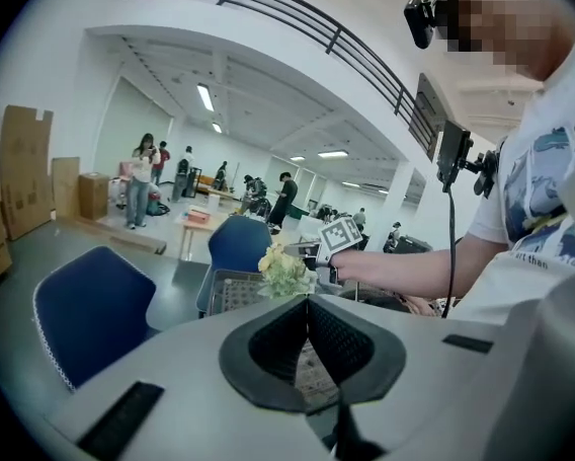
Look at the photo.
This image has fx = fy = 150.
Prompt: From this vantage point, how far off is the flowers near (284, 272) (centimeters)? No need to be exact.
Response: 40

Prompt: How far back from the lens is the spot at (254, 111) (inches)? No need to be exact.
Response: 125

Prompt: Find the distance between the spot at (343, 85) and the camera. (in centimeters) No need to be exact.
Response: 138

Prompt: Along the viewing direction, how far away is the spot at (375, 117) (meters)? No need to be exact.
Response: 1.66

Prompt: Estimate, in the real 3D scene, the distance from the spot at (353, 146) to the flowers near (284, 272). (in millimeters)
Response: 3970

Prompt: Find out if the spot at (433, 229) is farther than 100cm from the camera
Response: Yes.

